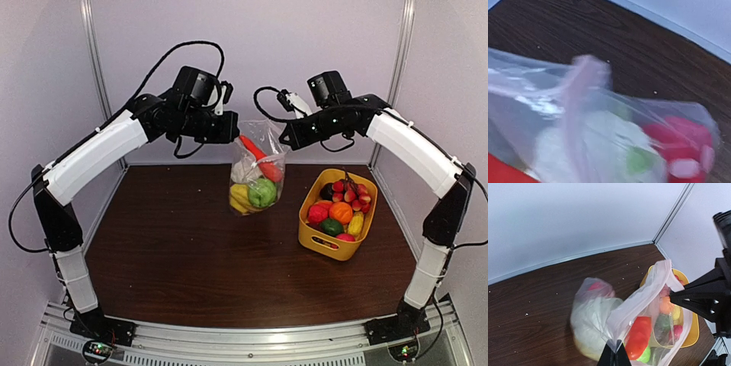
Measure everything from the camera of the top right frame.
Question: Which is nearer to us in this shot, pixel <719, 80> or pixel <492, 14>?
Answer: Pixel <719, 80>, it seems.

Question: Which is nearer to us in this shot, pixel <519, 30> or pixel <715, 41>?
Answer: I'd say pixel <715, 41>.

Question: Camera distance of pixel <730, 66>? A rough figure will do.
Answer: It's 19in away.

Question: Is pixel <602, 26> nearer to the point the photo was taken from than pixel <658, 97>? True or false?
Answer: False.

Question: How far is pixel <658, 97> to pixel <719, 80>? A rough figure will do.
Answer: Approximately 5in.

